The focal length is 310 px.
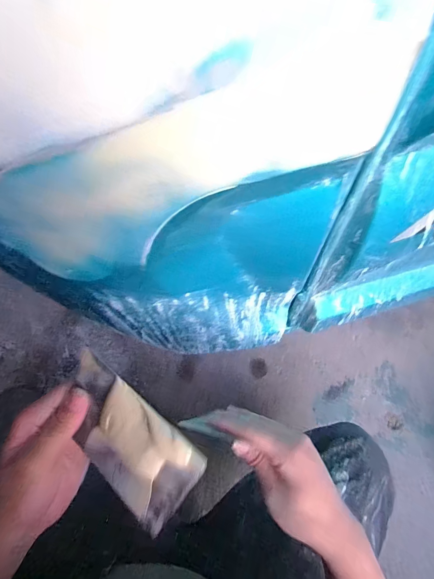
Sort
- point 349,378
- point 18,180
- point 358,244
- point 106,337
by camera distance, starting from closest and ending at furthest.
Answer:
1. point 18,180
2. point 358,244
3. point 349,378
4. point 106,337

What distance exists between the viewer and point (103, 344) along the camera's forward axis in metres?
1.015

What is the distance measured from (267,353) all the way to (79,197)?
2.760 ft

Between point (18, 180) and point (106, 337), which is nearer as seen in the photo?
point (18, 180)

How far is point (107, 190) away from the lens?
0.225 metres

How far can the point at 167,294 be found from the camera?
367 millimetres

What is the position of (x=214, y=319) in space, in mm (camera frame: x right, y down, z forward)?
(-3, 44, 462)

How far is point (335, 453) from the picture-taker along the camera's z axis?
571mm

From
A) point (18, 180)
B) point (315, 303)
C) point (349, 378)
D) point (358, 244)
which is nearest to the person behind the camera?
point (18, 180)

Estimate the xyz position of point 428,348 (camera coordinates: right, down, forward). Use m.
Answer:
(0.658, 0.185, 0.968)

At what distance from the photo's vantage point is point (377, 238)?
1.290 ft

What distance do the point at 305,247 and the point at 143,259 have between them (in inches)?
8.00

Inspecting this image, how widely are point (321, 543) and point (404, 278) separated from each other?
0.462m

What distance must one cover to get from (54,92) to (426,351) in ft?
3.696

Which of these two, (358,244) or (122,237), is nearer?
(122,237)

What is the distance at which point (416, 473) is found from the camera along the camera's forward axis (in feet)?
2.697

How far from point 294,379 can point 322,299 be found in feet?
1.495

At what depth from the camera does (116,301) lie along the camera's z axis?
0.370 m

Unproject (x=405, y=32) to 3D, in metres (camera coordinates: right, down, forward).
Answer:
(0.106, -0.144, 0.175)

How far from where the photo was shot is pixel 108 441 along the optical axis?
0.857ft

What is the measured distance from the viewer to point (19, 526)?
24.1 centimetres

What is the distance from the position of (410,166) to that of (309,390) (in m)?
0.743
